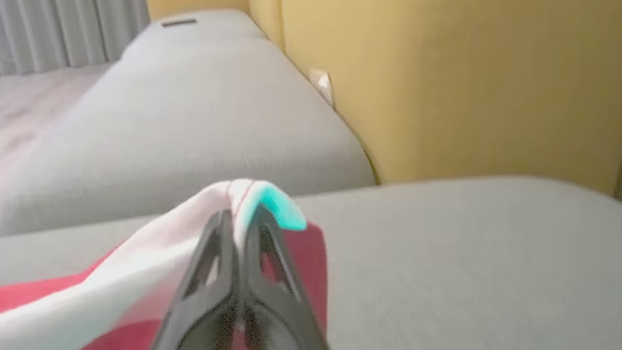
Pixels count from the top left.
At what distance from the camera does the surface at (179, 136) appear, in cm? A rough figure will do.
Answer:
72 centimetres.
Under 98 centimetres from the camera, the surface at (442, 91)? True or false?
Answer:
True.
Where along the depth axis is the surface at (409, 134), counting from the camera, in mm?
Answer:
It's 653 millimetres away.
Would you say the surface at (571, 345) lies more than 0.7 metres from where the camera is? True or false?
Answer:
False.
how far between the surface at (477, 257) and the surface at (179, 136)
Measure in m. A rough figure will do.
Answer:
0.49 metres or so.
